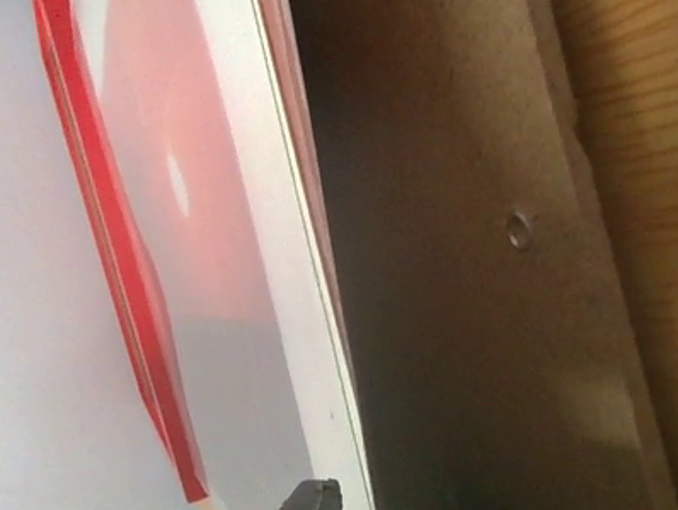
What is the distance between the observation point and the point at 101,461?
808 mm

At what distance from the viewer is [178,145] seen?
0.775 feet

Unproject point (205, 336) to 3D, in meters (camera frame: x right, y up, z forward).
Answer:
(-0.058, -0.036, 0.298)

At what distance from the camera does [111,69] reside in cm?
33.3

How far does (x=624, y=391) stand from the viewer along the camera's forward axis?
6.2 cm

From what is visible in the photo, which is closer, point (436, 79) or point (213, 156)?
point (436, 79)

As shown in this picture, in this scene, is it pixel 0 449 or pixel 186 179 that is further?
pixel 0 449

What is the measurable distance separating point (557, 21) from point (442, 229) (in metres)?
0.032

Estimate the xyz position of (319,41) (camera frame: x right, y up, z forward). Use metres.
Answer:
(-0.003, 0.034, 0.108)

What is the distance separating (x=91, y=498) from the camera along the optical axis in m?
0.801

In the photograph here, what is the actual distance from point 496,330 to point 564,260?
0.018m

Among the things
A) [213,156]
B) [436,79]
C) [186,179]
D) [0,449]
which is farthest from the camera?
[0,449]

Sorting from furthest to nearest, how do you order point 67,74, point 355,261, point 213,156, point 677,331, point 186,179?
point 67,74 → point 186,179 → point 213,156 → point 355,261 → point 677,331

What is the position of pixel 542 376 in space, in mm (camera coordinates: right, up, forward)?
(24, -14, 75)

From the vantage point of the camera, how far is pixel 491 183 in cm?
7.4

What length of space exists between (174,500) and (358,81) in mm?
832

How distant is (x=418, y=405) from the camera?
10.7 centimetres

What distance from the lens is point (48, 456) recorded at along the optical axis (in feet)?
2.588

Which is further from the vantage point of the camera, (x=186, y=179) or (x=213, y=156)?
(x=186, y=179)

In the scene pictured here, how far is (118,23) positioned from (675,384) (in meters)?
0.277

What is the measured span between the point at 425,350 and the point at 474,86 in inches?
1.72

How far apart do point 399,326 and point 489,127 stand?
1.73 inches

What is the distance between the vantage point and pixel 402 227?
3.81 inches
